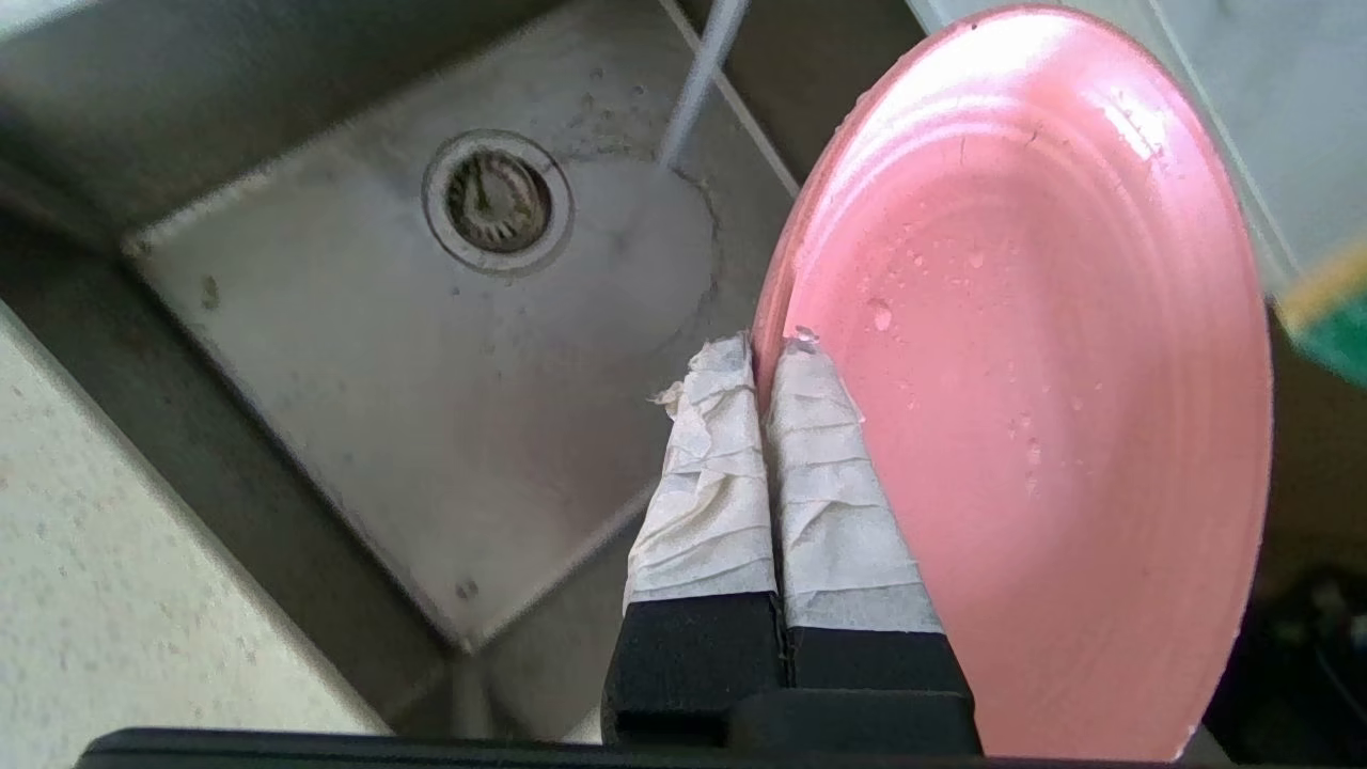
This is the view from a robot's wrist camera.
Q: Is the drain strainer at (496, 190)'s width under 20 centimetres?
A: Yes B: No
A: A
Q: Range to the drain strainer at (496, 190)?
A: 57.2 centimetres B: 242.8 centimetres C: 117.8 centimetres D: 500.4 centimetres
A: A
